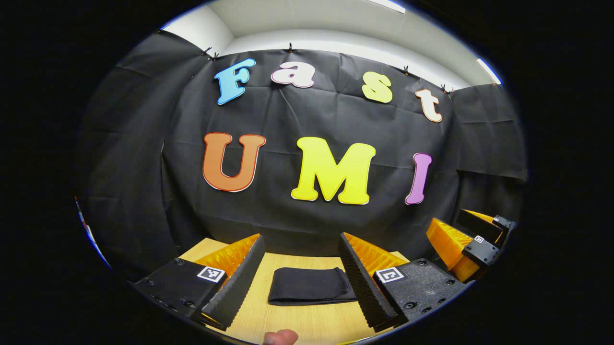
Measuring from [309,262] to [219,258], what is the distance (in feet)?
1.999

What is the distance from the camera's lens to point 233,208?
21.06 inches

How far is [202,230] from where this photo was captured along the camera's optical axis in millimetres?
546

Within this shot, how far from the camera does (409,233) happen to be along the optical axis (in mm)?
612

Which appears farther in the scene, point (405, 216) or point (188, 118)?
point (405, 216)

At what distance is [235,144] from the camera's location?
51.7 centimetres

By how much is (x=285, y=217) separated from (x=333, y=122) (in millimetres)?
438

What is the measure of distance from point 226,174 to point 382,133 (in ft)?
2.081

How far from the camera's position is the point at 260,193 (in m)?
0.541

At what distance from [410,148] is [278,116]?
0.577 m

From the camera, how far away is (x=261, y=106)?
504 mm

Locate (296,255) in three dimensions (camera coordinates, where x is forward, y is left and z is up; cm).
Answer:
(58.9, 3.9, -39.2)

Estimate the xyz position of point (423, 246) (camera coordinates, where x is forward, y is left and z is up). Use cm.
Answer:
(63.6, -72.8, -49.2)

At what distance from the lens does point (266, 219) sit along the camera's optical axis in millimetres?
554

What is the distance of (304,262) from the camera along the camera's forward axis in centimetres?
56.3
